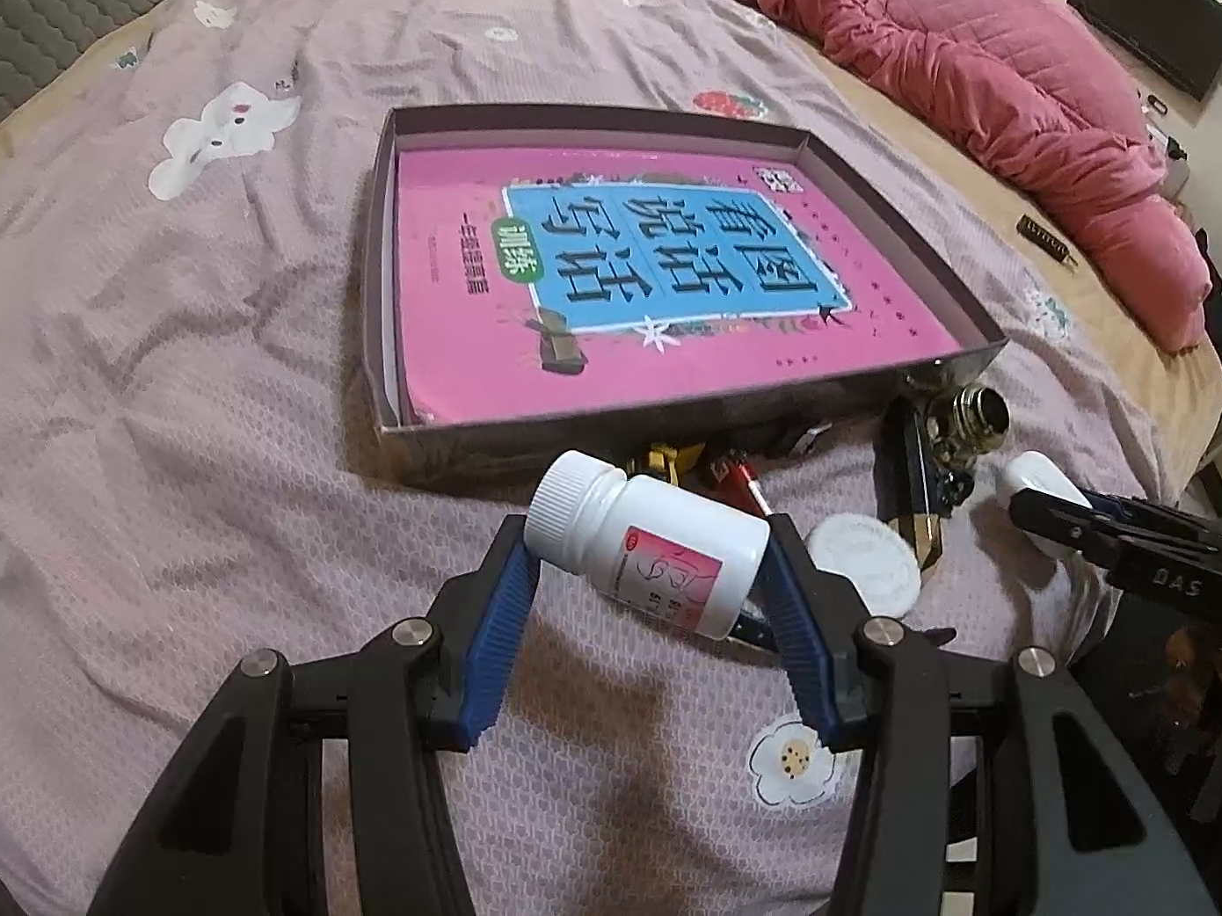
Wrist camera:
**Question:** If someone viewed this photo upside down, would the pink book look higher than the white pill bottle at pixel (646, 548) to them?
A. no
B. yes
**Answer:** A.

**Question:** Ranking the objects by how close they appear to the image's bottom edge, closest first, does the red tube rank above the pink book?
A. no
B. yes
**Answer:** B.

